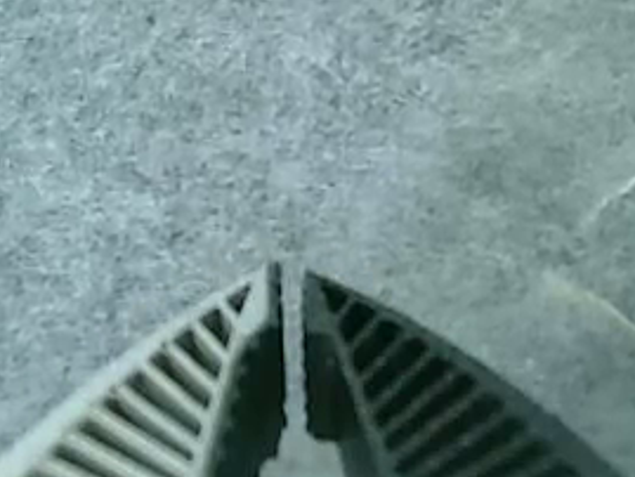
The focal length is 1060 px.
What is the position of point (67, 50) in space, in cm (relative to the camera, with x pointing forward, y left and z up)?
(22.6, 5.3, 4.0)

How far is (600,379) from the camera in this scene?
170mm

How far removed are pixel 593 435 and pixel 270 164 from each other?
76 mm

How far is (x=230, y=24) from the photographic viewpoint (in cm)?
21.6

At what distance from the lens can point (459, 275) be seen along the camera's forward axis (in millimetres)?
183

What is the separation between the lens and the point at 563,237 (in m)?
0.180

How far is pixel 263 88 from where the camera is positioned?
208 mm

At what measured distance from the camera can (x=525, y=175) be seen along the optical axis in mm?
185

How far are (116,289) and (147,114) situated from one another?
0.119 feet

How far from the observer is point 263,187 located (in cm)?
20.0

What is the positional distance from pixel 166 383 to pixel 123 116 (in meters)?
0.114

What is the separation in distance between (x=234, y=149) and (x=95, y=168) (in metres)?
0.029

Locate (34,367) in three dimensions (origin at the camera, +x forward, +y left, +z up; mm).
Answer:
(201, 51, -23)

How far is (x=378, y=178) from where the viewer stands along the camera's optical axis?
194 mm

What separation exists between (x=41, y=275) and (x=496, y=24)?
9.9 cm

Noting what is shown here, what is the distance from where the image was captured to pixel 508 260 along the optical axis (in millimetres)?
181

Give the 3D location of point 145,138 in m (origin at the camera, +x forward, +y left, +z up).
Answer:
(0.212, 0.034, 0.020)
